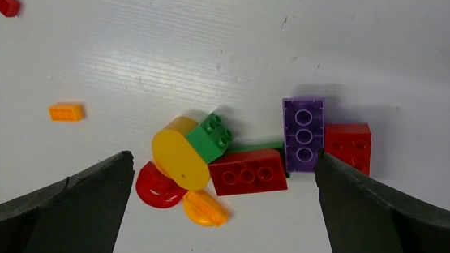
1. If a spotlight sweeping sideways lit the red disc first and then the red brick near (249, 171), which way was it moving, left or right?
right
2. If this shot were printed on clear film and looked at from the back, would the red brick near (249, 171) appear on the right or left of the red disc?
left
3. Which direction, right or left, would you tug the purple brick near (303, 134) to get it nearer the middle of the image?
left
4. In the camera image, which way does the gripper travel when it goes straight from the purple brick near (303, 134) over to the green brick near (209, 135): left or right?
left
